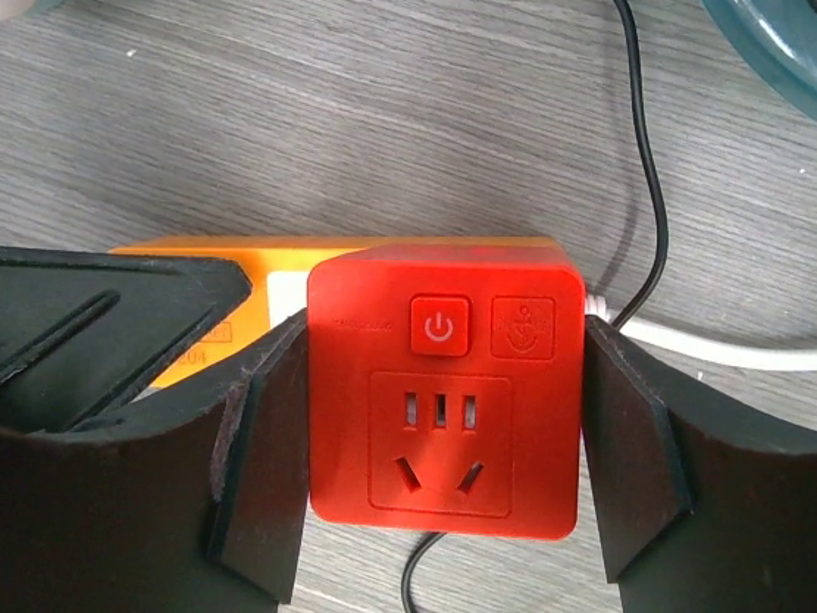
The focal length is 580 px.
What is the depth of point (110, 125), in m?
0.215
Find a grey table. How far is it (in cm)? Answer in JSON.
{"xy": [287, 84], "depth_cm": 20.5}
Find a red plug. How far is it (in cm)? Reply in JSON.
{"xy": [444, 384], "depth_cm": 11.9}
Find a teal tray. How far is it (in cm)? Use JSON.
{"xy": [785, 40], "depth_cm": 10.9}
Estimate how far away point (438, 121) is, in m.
0.201
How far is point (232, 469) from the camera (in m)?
0.086
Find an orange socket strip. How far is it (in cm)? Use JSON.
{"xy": [272, 262], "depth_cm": 18.6}
